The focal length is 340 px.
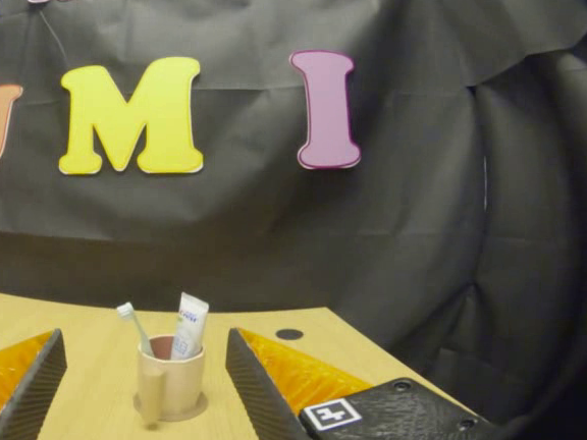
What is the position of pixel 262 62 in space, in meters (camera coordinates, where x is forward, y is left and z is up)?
(0.694, 0.044, 0.412)

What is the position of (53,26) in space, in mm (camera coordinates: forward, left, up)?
(570, 600, 619)

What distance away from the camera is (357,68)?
2.312 ft

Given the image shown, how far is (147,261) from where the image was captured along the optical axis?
0.68m

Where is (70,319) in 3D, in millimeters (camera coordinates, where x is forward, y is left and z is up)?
(513, 413, -242)

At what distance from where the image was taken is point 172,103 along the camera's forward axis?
66.1cm

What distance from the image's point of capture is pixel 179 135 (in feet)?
2.20

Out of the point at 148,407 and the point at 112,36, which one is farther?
the point at 112,36

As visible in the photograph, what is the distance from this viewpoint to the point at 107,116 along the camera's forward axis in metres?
0.63

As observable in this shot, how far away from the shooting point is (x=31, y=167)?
22.95 inches

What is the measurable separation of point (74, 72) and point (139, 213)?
0.45 metres

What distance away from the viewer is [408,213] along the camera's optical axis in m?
0.75

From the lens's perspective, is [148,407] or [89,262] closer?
[148,407]

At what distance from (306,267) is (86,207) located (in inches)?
20.81

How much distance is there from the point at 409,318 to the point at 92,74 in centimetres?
105.9

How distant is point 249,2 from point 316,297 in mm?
857

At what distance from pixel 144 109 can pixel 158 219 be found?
0.960ft

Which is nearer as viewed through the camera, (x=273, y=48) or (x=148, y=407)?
(x=148, y=407)

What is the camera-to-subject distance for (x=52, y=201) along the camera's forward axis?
0.60 meters

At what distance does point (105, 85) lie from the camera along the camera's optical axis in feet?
2.05

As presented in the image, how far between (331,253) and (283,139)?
30.2cm
